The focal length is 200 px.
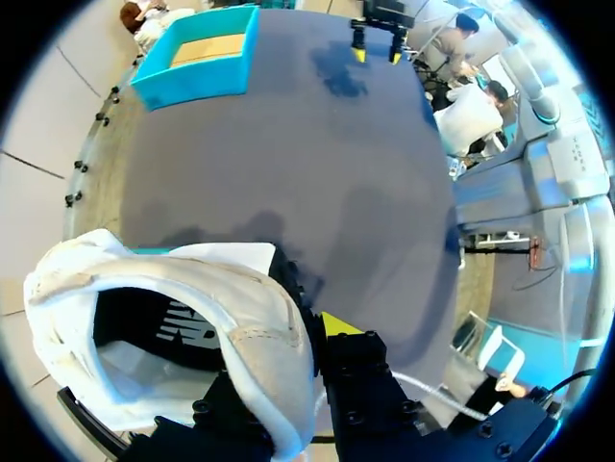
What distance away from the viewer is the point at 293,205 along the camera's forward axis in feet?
1.433

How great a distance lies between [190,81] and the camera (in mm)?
325

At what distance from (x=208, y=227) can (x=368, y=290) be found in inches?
15.46

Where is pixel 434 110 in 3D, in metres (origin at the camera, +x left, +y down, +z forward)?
(-1.085, -1.056, 1.208)

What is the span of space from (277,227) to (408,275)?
0.357 metres

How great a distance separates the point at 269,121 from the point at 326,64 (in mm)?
311

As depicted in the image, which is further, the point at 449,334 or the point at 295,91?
the point at 449,334

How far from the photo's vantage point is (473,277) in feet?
4.829

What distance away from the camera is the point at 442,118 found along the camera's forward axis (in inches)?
43.37

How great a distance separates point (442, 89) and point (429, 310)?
1844 mm

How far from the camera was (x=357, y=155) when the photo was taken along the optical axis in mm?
471

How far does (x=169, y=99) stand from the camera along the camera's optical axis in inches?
14.38

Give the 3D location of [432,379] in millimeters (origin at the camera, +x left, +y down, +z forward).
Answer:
(-460, 520, 488)

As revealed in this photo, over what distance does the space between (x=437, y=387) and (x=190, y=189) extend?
1.040 meters

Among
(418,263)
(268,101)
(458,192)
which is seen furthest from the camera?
(458,192)

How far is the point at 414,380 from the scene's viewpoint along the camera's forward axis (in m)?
0.474

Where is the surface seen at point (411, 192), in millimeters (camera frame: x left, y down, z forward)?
(-290, -120, 495)

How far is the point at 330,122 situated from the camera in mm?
464

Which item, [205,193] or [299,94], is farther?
[299,94]

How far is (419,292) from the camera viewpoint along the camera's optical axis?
48.4 cm

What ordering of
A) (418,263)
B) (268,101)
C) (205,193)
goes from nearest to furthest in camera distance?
(205,193) → (268,101) → (418,263)

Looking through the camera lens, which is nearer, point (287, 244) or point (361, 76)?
point (287, 244)

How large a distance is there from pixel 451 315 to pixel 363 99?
0.732 metres
